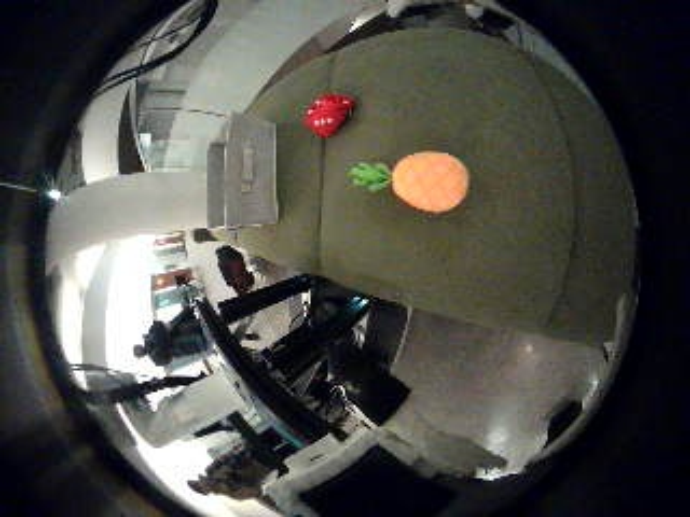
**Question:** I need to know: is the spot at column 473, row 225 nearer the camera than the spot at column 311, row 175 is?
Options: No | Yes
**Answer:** Yes

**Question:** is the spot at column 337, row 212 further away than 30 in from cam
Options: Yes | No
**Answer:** No

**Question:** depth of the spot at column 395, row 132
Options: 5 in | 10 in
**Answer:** 10 in

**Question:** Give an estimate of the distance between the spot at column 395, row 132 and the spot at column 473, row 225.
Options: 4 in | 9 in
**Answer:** 9 in

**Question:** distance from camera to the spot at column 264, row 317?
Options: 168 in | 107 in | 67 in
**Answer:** 67 in

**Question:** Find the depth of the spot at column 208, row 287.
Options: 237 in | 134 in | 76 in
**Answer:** 134 in

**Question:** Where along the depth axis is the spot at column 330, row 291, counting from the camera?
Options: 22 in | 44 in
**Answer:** 22 in

